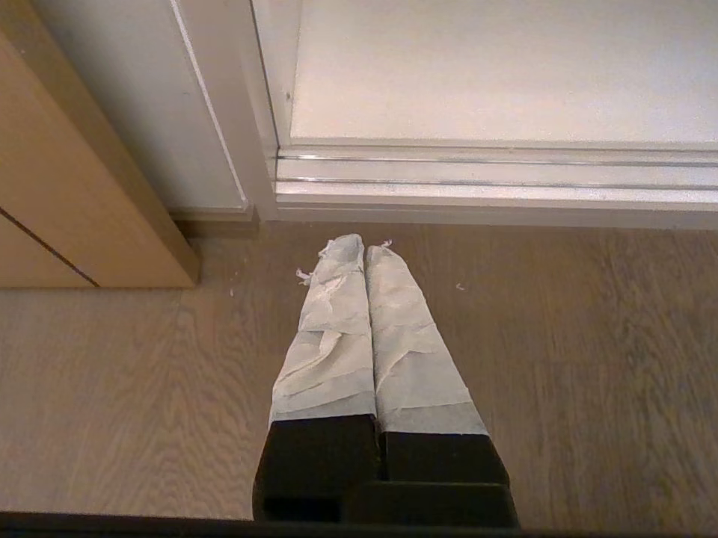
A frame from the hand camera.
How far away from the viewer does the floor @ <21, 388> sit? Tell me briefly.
Roughly 27.2 inches from the viewpoint.

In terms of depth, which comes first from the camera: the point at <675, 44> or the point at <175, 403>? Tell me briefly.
That would be the point at <175, 403>.

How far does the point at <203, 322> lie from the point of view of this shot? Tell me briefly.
Around 29.4 inches.

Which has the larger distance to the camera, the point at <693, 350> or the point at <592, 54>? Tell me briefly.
the point at <592, 54>

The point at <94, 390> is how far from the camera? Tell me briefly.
Its depth is about 27.4 inches.

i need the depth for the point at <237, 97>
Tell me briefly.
It's about 21.5 inches away.

